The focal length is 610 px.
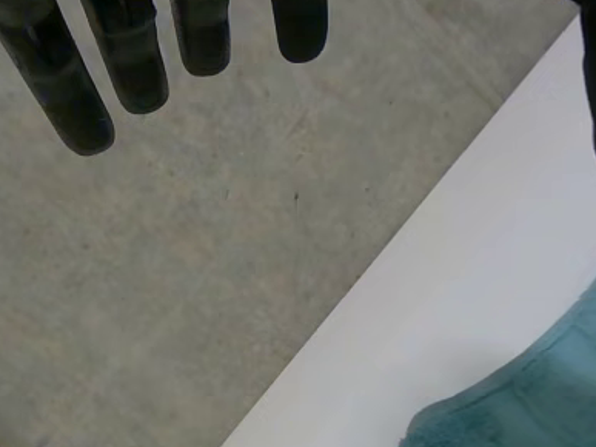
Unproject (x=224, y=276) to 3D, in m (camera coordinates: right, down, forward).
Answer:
(-0.070, 0.051, 0.577)

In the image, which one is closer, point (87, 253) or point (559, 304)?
point (559, 304)

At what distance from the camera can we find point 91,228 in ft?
1.818

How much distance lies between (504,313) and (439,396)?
6.4cm

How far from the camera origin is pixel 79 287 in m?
0.555

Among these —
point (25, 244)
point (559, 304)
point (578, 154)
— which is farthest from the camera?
point (25, 244)

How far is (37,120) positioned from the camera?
0.541 meters

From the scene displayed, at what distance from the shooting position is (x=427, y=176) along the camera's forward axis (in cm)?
60.5

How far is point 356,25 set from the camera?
586 mm

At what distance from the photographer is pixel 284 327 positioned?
1.932 ft

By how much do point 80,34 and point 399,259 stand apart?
1.115 feet

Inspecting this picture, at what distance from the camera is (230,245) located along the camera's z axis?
57.6 centimetres

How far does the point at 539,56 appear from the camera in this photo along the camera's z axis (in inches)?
24.33

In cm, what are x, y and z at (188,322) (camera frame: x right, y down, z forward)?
(-10.4, 9.5, 57.3)

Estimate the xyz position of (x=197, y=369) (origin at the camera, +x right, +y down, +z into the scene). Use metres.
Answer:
(-0.097, 0.141, 0.578)

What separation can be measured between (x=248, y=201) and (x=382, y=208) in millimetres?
132

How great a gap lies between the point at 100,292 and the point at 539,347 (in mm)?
396

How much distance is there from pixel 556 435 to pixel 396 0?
0.453m

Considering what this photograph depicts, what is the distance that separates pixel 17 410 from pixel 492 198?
463 mm

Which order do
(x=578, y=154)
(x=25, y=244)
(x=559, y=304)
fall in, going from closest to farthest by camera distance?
(x=559, y=304)
(x=578, y=154)
(x=25, y=244)

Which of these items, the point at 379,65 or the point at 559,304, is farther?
the point at 379,65

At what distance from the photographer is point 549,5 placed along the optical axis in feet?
2.029
